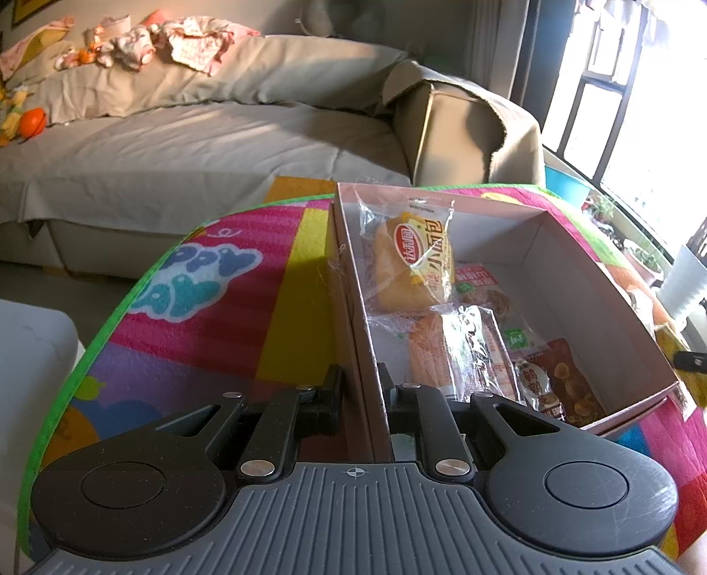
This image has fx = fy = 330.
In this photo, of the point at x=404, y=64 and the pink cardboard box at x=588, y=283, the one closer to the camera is the pink cardboard box at x=588, y=283.
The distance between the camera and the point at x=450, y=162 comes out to 62.6 cm.
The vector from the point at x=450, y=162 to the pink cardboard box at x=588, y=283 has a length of 50.1 cm.
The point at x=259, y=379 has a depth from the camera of 17.4 cm.
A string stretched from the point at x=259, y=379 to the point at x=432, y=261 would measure 12.4 cm.
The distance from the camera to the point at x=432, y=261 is 19.8 cm.
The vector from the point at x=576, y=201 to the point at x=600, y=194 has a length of 134.6 cm.
